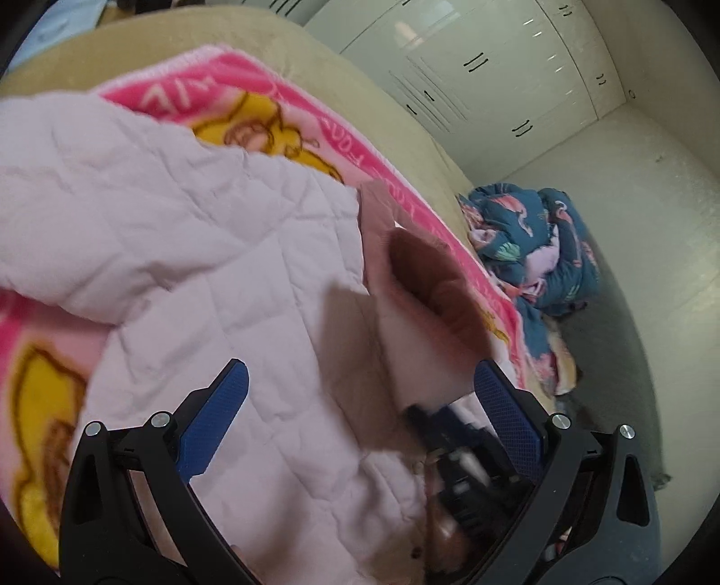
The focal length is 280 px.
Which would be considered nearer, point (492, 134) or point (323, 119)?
point (323, 119)

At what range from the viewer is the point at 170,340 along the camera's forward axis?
13.0 centimetres

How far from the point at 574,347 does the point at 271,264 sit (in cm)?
166.2

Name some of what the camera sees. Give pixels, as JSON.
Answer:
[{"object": "pink cartoon blanket", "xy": [36, 342]}]

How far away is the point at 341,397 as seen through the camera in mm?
215

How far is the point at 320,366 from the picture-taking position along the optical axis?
212 mm

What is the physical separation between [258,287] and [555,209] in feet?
4.57

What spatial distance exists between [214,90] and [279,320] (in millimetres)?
280

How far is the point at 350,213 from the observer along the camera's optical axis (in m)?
0.32

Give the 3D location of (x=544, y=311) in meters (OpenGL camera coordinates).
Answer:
(0.974, -0.131, -1.221)

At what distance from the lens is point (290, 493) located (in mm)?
141

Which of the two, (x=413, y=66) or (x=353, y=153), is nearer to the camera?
(x=353, y=153)

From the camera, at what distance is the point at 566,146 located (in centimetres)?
193.4

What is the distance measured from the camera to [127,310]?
4.68 inches

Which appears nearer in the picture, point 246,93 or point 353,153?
point 246,93

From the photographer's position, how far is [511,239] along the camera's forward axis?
821 millimetres

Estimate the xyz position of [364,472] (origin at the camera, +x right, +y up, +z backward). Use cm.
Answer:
(0.4, -15.2, -19.0)

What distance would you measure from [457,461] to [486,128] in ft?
8.98
